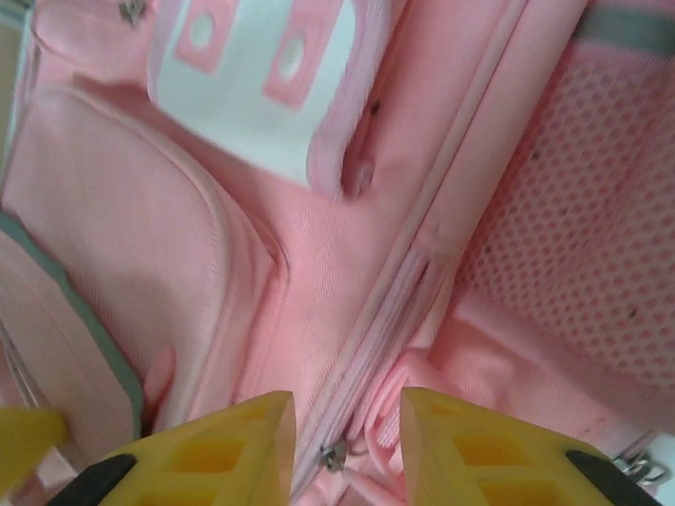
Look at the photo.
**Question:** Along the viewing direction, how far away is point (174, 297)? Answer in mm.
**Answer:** 147

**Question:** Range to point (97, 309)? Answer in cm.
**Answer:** 18.4

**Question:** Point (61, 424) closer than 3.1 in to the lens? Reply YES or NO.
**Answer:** NO

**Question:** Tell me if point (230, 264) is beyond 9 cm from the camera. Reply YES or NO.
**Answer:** YES

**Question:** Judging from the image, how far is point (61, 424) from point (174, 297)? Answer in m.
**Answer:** 0.102

